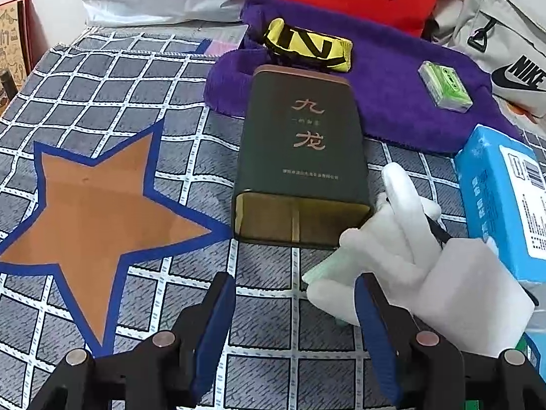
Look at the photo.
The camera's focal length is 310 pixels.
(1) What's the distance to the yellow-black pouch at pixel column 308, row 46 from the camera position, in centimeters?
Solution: 32
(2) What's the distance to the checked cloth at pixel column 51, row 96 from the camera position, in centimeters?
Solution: 23
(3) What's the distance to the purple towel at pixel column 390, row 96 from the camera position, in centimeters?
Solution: 32
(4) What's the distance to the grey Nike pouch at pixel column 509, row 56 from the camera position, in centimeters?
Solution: 36
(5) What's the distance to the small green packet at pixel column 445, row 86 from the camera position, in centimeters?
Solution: 33
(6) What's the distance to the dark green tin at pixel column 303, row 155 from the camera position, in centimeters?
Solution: 17
